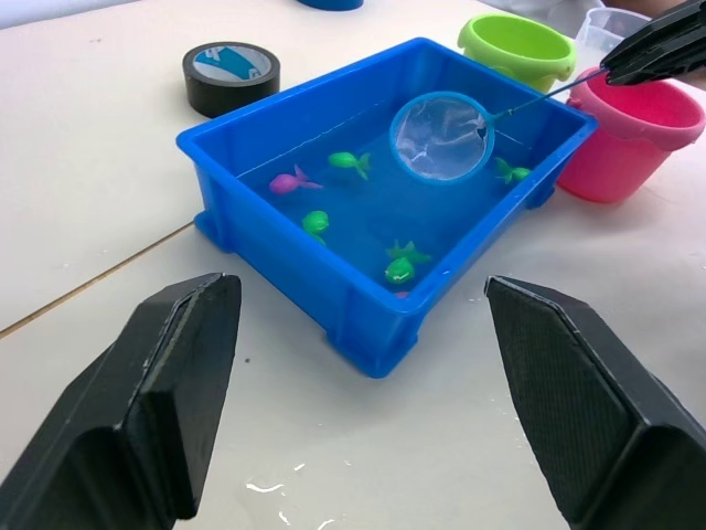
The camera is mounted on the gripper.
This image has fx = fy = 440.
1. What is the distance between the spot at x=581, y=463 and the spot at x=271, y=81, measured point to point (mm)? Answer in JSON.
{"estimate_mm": 427}
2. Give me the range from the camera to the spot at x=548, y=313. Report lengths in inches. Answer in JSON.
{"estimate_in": 2.9}
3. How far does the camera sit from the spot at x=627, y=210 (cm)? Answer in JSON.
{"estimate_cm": 43.2}
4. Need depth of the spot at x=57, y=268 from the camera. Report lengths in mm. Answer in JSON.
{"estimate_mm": 290}
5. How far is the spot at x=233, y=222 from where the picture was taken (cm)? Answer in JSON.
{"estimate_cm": 28.3}
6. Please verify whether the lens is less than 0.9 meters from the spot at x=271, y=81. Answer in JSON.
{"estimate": true}
